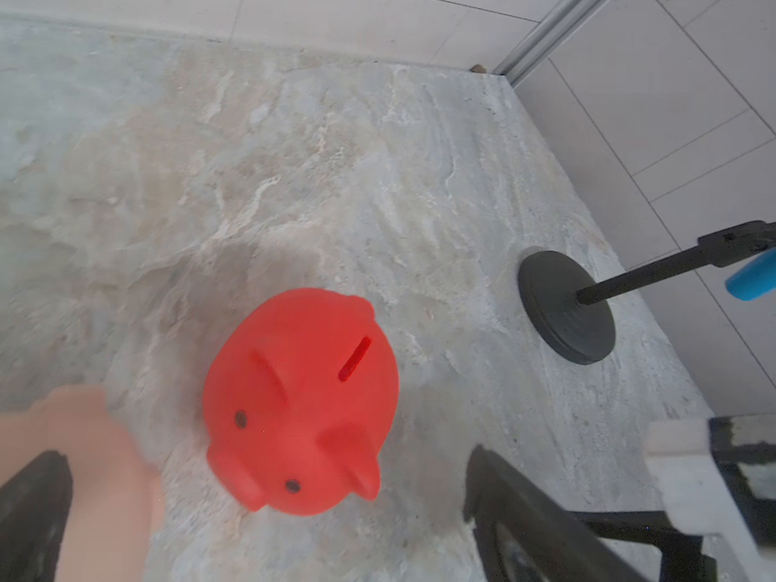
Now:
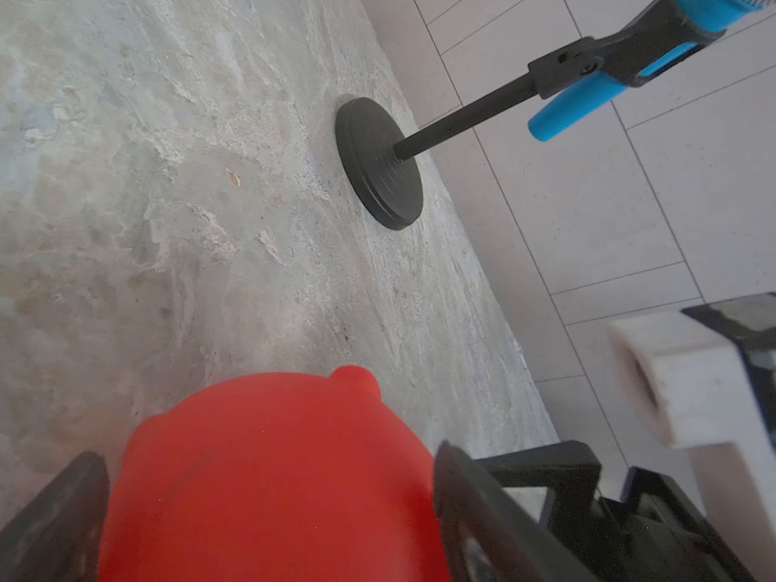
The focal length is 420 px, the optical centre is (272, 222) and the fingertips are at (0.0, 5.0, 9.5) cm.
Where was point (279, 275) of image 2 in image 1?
[458, 382]
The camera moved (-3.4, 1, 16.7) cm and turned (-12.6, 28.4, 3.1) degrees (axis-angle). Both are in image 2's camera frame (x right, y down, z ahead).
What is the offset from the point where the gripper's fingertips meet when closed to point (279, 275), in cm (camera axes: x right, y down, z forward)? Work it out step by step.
Match in image 1: (458, 382)
Lens distortion: small
With the camera's turn undone = (458, 382) rotated by (12.6, -28.4, -3.1) degrees = (239, 269)
Shift in x = 239 - 279 = -40 px
Pixels from centre = 239 - 272 = -33 px
Depth = (focal length * move right - pixels from centre * move ahead) / shift = (420 * (-3.4) - (-33) * 16.7) / (-40) = (-1428 - (-551.1)) / (-40) = -876.9 / (-40) = 21.9 cm
Right of the camera ≈ 0.4 cm
Down from the camera ≈ 2.6 cm
Offset = (right, down, depth) - fingertips = (0.4, 2.6, 21.9) - (0.0, 5.0, 9.5) = (0.4, -2.4, 12.4) cm
Would the fingertips close on that exact spot? no
